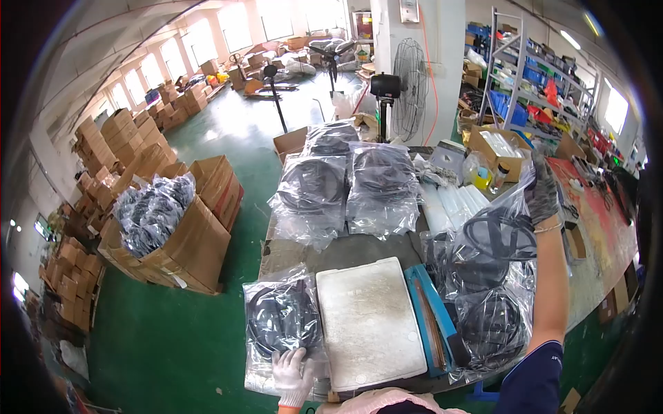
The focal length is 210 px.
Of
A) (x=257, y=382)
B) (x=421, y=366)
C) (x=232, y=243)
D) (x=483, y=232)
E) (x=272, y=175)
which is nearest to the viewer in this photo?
(x=483, y=232)

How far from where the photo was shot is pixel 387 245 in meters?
0.781

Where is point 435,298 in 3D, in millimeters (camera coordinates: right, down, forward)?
(288, 227, 501)

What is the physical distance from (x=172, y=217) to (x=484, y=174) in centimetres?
173.1

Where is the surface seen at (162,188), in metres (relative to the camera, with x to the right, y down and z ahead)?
(-1.188, -0.194, 1.140)

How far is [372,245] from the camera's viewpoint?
79.0 centimetres

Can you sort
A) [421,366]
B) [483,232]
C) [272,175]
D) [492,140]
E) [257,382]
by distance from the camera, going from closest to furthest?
[483,232], [421,366], [257,382], [492,140], [272,175]

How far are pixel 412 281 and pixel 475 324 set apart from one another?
258mm

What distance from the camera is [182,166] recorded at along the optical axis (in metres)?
1.594

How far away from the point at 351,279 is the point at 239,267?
52.67 inches

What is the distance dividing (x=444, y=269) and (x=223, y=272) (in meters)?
1.711

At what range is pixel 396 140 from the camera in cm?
109.1

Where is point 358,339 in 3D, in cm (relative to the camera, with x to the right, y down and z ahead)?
(8.0, 36.2, 54.5)

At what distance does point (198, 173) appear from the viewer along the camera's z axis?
182.1 centimetres

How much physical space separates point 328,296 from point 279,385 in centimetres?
32.7

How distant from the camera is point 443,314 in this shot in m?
0.445

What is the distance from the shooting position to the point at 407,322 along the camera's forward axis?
556mm

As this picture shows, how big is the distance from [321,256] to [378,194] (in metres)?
0.317

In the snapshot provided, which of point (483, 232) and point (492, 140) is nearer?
point (483, 232)

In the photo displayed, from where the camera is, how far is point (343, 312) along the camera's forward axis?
23.85 inches

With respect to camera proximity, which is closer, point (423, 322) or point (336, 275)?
point (423, 322)

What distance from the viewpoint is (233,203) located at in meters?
1.891

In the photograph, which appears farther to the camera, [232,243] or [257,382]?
[232,243]
